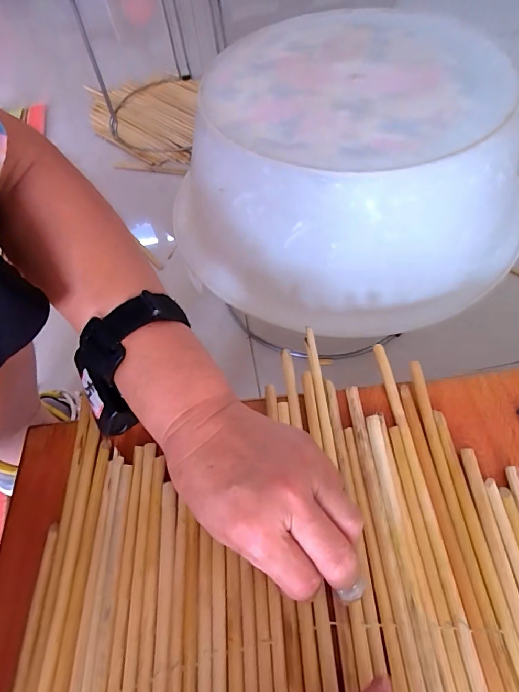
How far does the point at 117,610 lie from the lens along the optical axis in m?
0.25

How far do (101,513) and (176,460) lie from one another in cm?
9.4

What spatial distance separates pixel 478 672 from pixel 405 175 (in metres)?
0.35

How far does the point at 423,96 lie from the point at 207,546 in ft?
1.51

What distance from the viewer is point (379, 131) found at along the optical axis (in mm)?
358

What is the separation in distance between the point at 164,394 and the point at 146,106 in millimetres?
1064

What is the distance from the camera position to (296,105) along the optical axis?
39.6cm

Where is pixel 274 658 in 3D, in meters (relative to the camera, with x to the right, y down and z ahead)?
(0.009, 0.182, 0.229)

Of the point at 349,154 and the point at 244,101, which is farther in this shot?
the point at 244,101

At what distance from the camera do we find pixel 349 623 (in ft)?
0.76

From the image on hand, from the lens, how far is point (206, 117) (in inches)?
15.15

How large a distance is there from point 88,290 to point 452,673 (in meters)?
0.31

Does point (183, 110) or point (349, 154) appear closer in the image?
point (349, 154)

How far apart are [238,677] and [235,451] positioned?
0.13m

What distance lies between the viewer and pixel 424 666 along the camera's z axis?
22.0 cm

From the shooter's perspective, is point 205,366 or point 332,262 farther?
point 332,262

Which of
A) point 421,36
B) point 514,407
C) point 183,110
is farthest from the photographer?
point 183,110

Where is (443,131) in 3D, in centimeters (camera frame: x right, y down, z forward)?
(16.8, -19.7, 34.1)

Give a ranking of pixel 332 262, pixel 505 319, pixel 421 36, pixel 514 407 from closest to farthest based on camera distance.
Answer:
pixel 514 407
pixel 332 262
pixel 421 36
pixel 505 319

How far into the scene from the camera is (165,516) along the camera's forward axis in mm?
275

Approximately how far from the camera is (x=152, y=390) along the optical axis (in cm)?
23.5

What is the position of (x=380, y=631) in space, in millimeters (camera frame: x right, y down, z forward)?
(72, 169, 231)

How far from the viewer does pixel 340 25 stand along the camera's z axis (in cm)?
48.4
